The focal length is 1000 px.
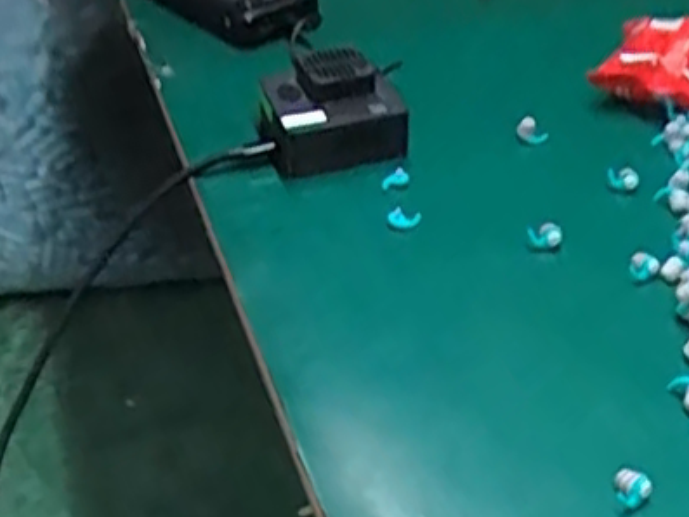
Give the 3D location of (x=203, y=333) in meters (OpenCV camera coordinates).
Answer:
(-0.228, 0.122, 1.620)

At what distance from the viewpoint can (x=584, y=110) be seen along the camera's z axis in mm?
652

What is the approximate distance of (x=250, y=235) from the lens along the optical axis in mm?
552

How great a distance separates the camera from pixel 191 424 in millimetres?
1499

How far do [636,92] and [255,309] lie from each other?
0.301 meters

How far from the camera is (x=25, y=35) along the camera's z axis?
1418 millimetres

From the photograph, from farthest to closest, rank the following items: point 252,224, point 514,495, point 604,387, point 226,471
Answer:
point 226,471
point 252,224
point 604,387
point 514,495

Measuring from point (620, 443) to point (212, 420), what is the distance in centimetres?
111.9

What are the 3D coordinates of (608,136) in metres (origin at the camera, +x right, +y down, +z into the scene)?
(0.166, -0.077, 0.629)

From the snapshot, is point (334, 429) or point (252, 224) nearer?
point (334, 429)

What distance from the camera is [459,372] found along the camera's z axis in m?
0.483

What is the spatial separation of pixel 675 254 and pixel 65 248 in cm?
127.4

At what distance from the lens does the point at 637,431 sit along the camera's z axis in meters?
0.444

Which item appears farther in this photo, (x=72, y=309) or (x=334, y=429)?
(x=72, y=309)

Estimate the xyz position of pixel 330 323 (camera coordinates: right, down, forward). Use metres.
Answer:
(-0.007, 0.032, 0.497)

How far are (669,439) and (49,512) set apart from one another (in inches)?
43.35

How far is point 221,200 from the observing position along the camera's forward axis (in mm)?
578

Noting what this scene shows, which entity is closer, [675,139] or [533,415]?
[533,415]

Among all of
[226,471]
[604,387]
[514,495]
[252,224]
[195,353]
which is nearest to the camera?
[514,495]

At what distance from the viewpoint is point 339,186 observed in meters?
0.594

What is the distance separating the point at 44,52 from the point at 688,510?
4.198 feet

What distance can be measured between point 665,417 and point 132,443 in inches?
44.63

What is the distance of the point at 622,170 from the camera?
0.587 m
